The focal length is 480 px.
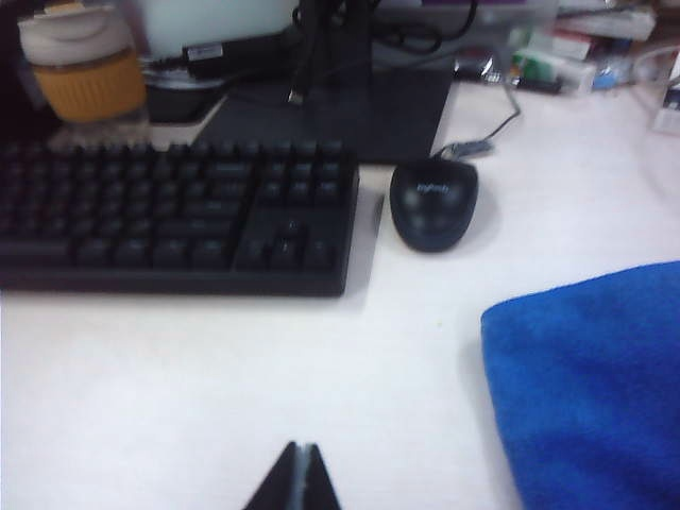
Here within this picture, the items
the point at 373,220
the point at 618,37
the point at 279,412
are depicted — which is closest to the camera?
the point at 279,412

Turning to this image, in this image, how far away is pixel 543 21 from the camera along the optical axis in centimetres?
53.6

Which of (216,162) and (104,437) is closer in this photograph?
(104,437)

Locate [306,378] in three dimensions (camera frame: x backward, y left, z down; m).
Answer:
(-0.253, 0.022, 0.064)

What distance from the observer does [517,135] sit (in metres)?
0.453

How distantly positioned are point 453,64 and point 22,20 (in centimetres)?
42.5

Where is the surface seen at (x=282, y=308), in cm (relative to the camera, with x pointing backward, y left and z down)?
(-29.3, 4.1, 3.2)

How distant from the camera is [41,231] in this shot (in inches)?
12.41

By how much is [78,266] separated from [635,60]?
593 millimetres

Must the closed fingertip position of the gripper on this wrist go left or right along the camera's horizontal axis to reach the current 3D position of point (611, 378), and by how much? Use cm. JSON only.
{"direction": "right", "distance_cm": 11.3}

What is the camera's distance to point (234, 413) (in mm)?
239

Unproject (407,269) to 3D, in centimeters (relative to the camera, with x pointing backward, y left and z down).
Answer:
(-31.5, -3.8, 0.8)

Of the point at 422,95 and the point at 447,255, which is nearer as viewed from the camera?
the point at 447,255

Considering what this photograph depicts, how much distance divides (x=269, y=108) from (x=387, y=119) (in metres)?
0.127

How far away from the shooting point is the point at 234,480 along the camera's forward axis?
21.3 cm

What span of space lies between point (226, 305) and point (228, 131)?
23.6 centimetres

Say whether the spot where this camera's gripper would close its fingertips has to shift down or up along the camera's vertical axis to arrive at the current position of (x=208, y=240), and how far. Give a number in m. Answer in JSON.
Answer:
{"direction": "up", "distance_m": 0.048}

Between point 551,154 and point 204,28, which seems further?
point 204,28

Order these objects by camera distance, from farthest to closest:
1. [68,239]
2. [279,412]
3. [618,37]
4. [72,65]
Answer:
[618,37]
[72,65]
[68,239]
[279,412]

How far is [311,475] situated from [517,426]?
0.148 m

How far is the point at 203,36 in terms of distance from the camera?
60.0 cm

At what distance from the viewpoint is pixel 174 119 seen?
0.520 meters

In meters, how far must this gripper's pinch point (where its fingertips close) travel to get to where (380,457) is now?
0.136

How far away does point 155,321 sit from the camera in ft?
0.955

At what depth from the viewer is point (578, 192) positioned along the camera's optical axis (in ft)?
1.225

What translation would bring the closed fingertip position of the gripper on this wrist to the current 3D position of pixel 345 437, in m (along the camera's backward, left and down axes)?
(-0.131, -0.008, 0.047)

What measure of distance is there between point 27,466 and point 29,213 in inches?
7.09
